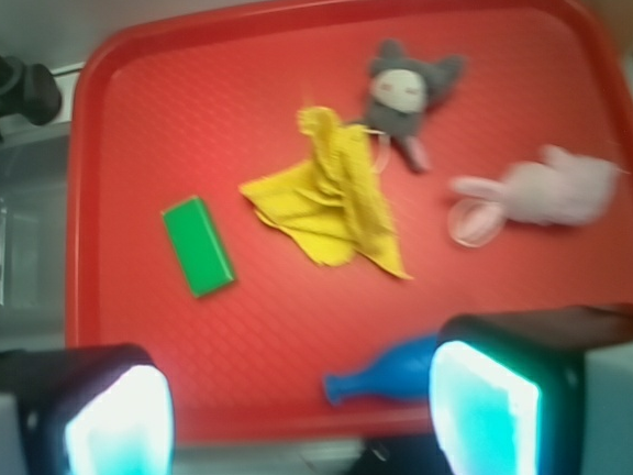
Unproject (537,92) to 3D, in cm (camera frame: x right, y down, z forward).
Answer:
(15.7, -10.2, 25.0)

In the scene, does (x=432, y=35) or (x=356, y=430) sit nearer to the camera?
(x=356, y=430)

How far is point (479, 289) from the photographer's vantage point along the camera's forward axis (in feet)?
0.730

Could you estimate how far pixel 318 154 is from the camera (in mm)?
194

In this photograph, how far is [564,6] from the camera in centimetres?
25.9

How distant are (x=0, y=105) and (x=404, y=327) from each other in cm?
32.3

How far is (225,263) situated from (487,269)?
0.537ft

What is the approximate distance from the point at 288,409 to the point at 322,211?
12.2 cm

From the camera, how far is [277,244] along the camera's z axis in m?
0.238

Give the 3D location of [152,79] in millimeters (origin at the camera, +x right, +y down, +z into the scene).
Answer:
(-127, -122, 271)

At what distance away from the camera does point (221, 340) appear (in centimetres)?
22.7

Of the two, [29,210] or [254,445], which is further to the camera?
[29,210]

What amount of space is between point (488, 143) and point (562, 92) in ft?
0.234

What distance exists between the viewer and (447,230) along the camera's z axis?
231 mm

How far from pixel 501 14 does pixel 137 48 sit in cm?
28.2

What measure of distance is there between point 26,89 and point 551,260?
380 mm

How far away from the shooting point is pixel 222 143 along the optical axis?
25.7 cm

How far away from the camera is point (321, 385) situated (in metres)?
0.217

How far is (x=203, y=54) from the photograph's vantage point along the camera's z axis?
273mm

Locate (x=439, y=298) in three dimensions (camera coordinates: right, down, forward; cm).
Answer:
(7.5, 3.7, 22.3)
